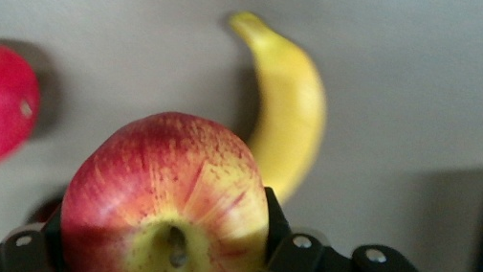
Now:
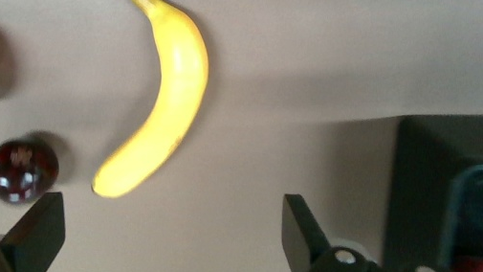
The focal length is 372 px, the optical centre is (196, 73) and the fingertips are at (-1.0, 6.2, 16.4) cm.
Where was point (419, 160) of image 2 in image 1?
out of view
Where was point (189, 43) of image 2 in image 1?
[311, 82]
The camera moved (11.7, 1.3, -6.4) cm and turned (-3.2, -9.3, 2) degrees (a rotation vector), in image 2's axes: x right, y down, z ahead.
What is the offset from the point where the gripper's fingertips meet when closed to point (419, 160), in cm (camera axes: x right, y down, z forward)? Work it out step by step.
Match in image 1: out of view, so can't triangulate
Depth by eye ≈ 28.0 cm
Right of the camera ≈ 17.0 cm
Down from the camera ≈ 6.6 cm
Offset = (right, down, depth) − fingertips = (17.0, 6.6, 28.0) − (-1.0, 6.2, 16.4) = (18.0, 0.4, 11.6) cm
Between the fingers? no
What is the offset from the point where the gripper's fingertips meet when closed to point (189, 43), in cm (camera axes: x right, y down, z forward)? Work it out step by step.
Match in image 1: (311, 82)
Lens distortion: small
With the camera's turn undone = (311, 82) rotated by (3.2, 9.3, -2) degrees = (381, 56)
Parallax in x = 381 − 189 = 192 px
Pixels from centre = 381 − 196 = 185 px
Depth = (focal length × move right − pixels from centre × move ahead) ÷ parallax = (372 × 11.7 − 185 × (-6.4)) ÷ 192 = (4352.4 − (-1184)) ÷ 192 = 5536.4 ÷ 192 = 28.8 cm
Right of the camera = (x − centre x) × depth ÷ focal length = (189 − 196) × 28.8 ÷ 372 = -0.5 cm
Down from the camera = (y − centre y) × depth ÷ focal length = (43 − 73) × 28.8 ÷ 372 = -2.3 cm
Offset = (right, down, depth) − fingertips = (-0.5, -2.3, 28.8) − (-1.0, 6.2, 16.4) = (0.5, -8.5, 12.4) cm
Between the fingers? no
